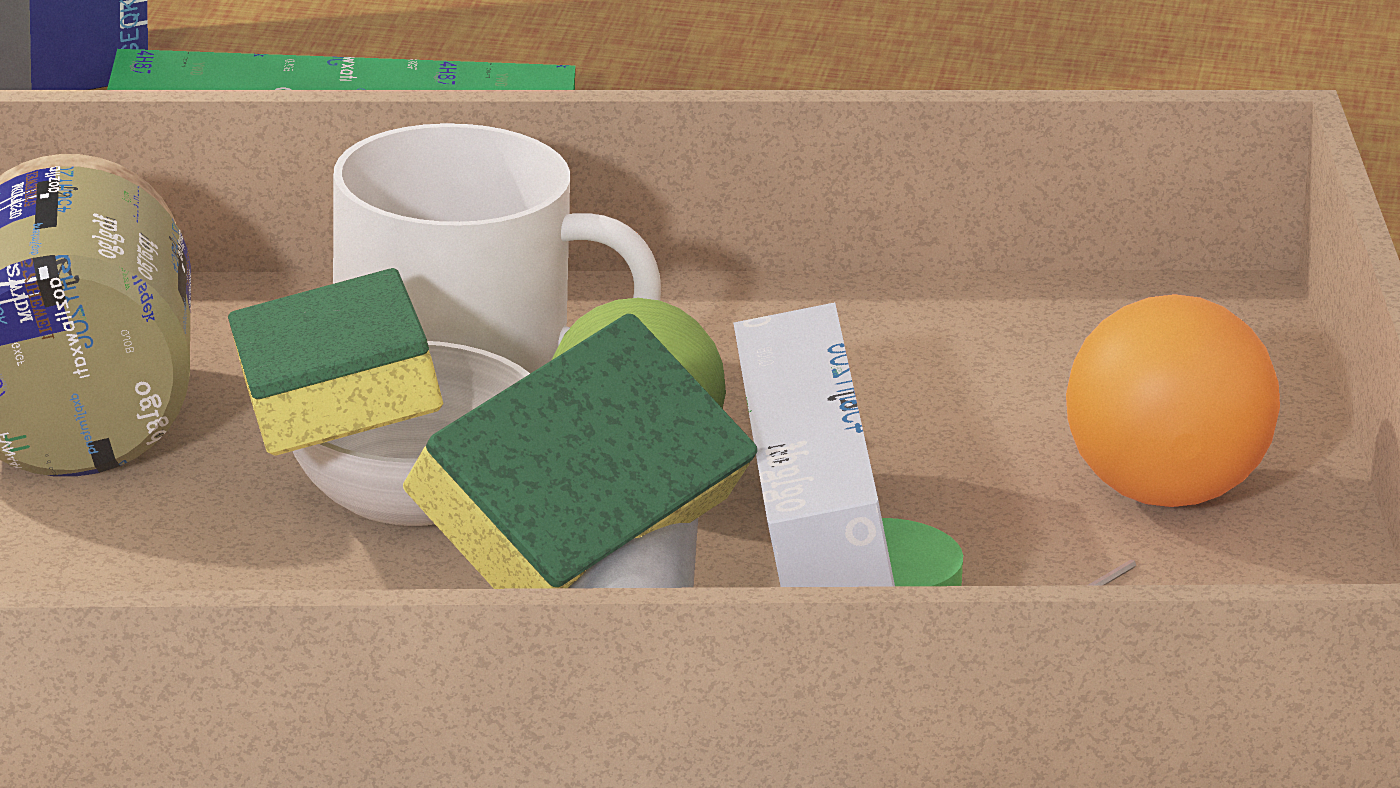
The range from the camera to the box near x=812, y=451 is 7.0 ft.
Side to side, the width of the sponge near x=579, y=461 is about 0.2 ft.
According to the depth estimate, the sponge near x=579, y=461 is 6.9 ft from the camera.
